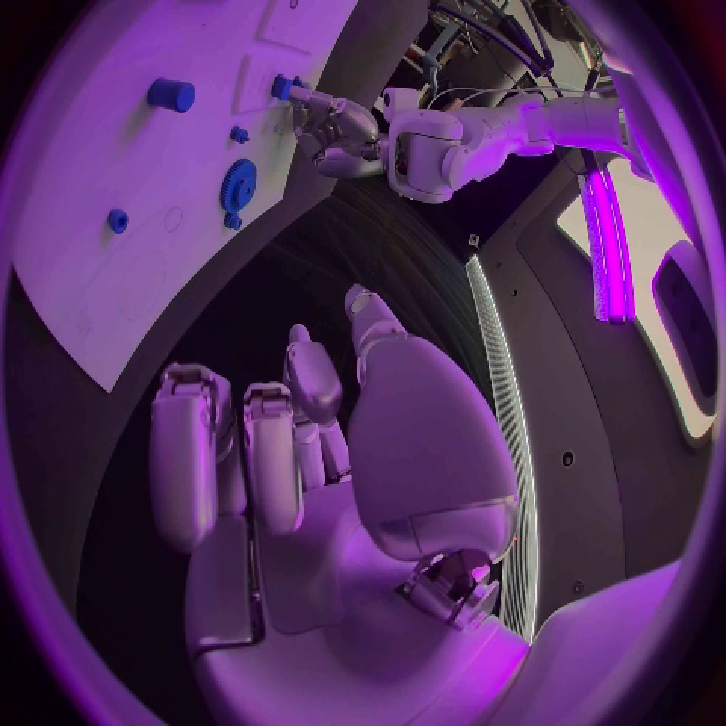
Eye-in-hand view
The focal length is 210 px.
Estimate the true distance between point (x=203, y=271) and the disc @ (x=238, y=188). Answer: ~4.6 in.
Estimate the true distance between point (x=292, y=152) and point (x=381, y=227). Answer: ~52.4 in.
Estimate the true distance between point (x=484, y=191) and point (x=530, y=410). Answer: ~104.4 in.
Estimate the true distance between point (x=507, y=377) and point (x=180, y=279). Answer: ~88.5 in.
